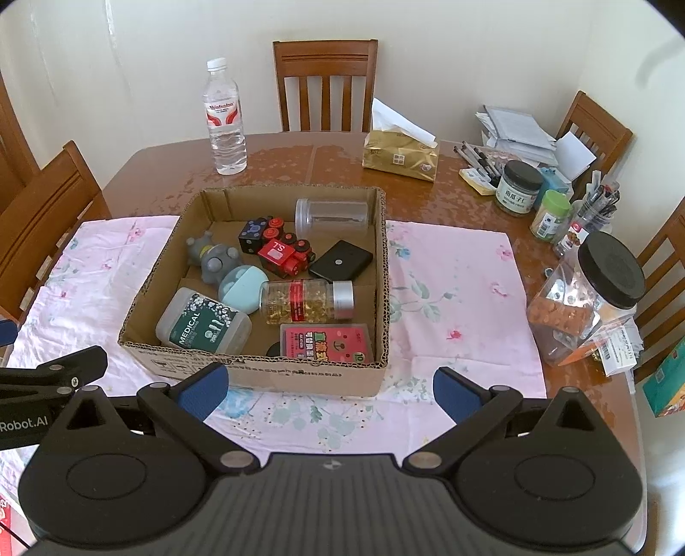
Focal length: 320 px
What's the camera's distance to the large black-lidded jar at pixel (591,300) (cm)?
24.7 cm
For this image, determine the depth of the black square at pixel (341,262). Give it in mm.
370 mm
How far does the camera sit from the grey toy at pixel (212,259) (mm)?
335 mm
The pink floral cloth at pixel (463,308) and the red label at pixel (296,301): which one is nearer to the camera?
The red label
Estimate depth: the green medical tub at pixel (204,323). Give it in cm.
28.7 cm
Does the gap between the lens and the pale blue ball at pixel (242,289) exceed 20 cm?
Yes
